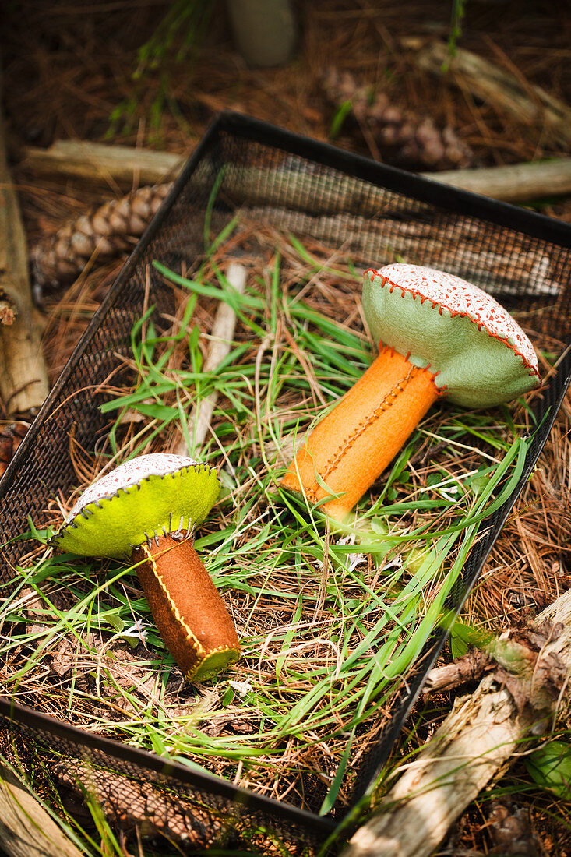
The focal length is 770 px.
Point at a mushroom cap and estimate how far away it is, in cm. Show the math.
Position in the image: (450, 333)
Endpoints: (364, 274), (533, 387)
Size in the image = sqrt((533 - 364)**2 + (387 - 274)**2) = 203 px
True size ~ 9.5 cm
Depth = focal length * true size / size in the image = 770 * 9.5 / 203 = 36.0 cm
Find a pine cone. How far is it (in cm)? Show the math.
Position in the image: (398, 127)
Endpoints: (322, 79), (468, 164)
Size in the image = sqrt((468 - 322)**2 + (164 - 79)**2) = 169 px
True size ~ 11.1 cm
Depth = focal length * true size / size in the image = 770 * 11.1 / 169 = 50.6 cm
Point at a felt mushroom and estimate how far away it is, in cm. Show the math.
Position in the image: (410, 377)
Endpoints: (305, 495), (488, 294)
Size in the image = sqrt((488 - 305)**2 + (495 - 294)**2) = 272 px
True size ~ 13.1 cm
Depth = focal length * true size / size in the image = 770 * 13.1 / 272 = 37.1 cm
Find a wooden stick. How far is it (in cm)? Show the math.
Position in the image: (215, 358)
Endpoints: (191, 453), (239, 266)
Size in the image = sqrt((239 - 191)**2 + (453 - 266)**2) = 193 px
True size ~ 11.1 cm
Depth = focal length * true size / size in the image = 770 * 11.1 / 193 = 44.3 cm
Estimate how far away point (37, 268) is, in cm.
48.0
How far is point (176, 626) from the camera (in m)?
0.337
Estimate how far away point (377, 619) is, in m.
0.373
